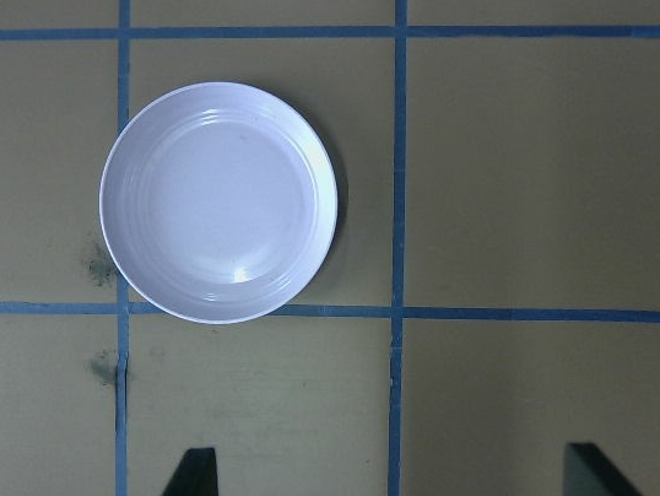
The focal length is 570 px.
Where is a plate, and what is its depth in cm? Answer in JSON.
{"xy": [217, 192], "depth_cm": 48.3}
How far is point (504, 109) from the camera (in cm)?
47.4
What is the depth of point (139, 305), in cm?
49.2
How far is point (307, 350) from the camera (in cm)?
48.6
